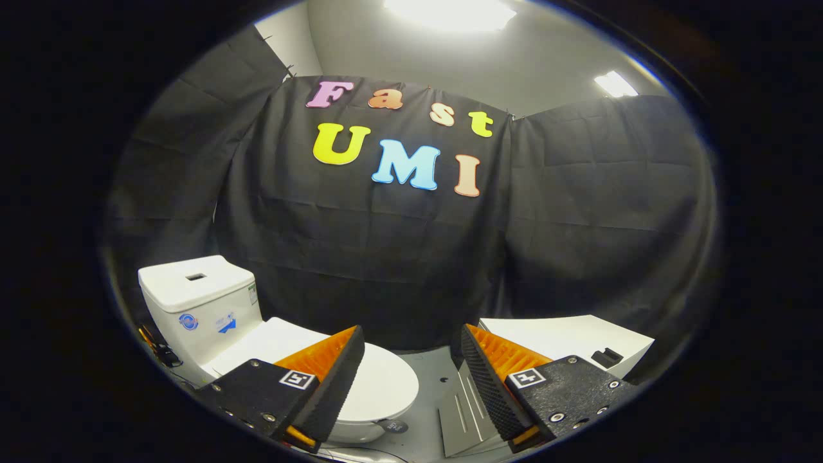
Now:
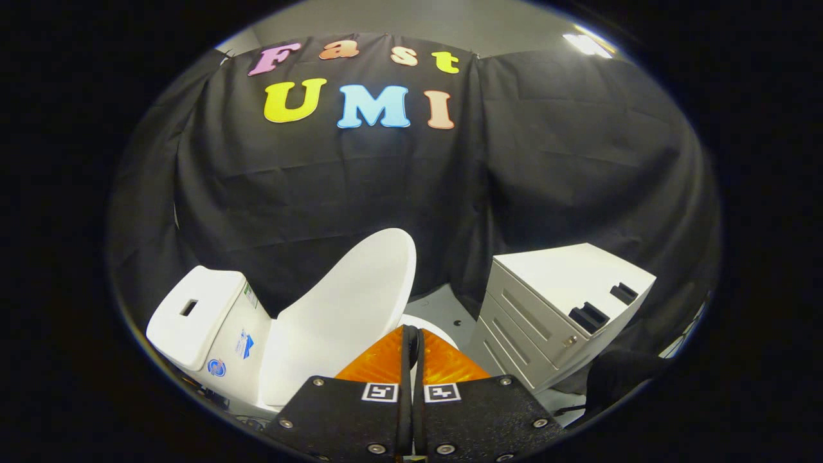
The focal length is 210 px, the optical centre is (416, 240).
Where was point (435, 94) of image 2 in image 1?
[466, 158]
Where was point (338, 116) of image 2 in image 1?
[374, 169]
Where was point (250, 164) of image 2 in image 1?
[290, 193]
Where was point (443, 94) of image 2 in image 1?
[473, 159]
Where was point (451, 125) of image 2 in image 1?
[477, 192]
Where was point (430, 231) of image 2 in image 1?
[439, 294]
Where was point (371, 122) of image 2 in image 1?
[402, 180]
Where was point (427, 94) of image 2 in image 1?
[458, 158]
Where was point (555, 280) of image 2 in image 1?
[531, 346]
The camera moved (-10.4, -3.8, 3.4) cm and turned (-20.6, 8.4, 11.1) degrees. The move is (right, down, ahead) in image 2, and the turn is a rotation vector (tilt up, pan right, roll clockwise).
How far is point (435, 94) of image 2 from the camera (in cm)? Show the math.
Match in image 1: (466, 158)
Lens distortion: too large to triangulate
Depth ≈ 95.8 cm
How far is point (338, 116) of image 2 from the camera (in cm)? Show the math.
Match in image 1: (374, 169)
Lens distortion: too large to triangulate
Depth ≈ 79.9 cm
